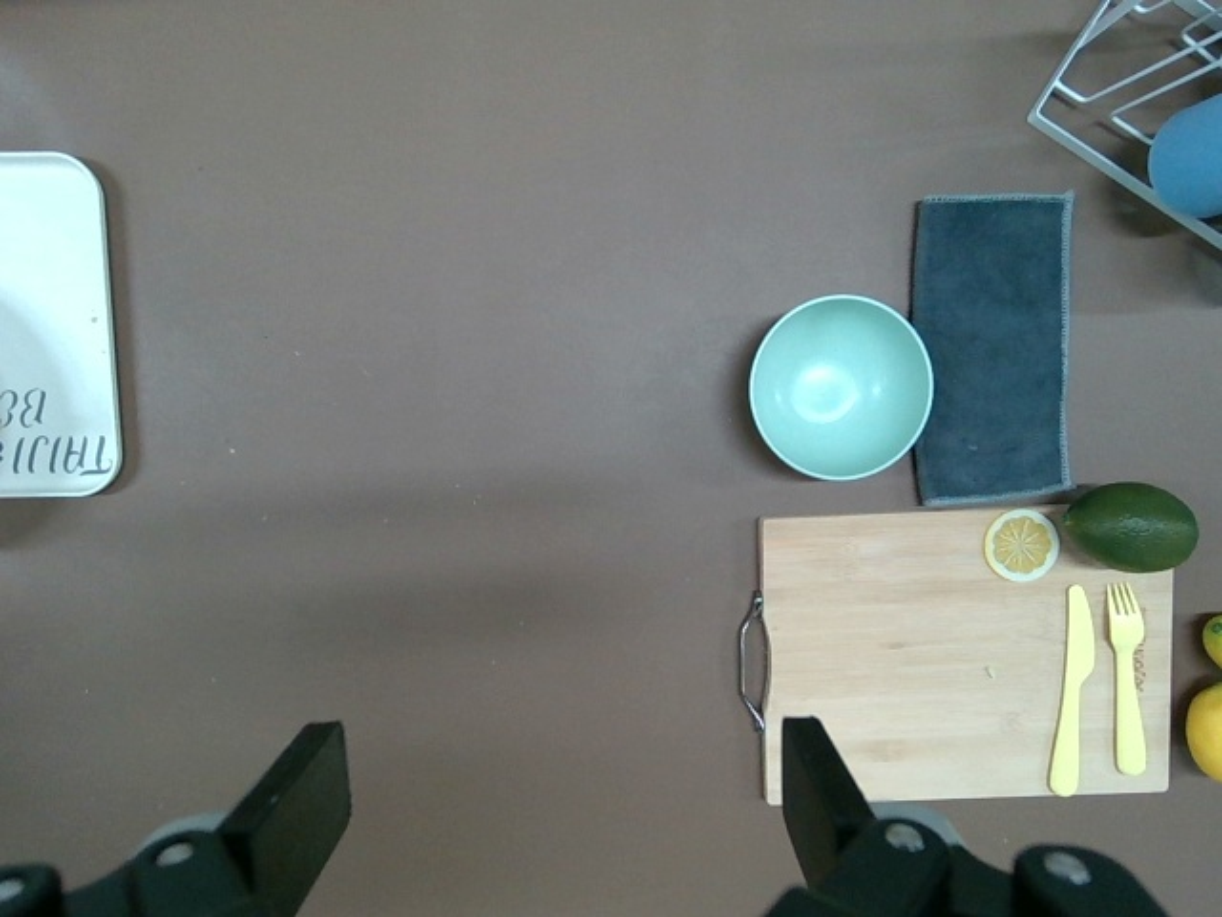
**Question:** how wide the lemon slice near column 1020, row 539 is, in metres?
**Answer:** 0.059 metres

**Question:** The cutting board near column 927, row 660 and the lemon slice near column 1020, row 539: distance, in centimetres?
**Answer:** 12.0 centimetres

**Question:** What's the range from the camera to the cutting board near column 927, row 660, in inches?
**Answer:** 23.2 inches

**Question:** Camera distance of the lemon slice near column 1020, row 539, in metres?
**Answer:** 0.578 metres

